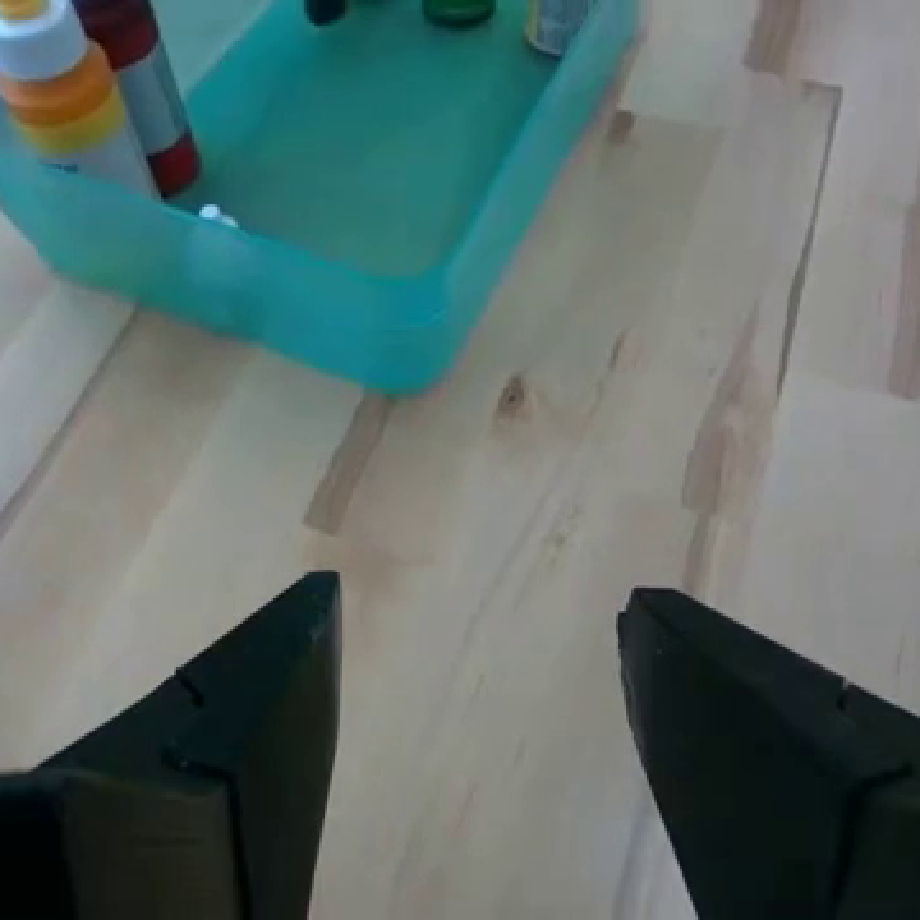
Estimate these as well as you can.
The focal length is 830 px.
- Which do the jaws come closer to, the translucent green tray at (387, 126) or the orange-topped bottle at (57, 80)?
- the orange-topped bottle
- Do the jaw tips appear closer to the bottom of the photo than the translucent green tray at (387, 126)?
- yes
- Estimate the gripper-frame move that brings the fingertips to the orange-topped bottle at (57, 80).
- 11.8 cm to the left; 8.1 cm up; 17.5 cm forward
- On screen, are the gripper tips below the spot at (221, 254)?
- yes
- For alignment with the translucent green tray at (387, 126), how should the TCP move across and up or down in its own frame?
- 2.2 cm to the left; 7.2 cm up
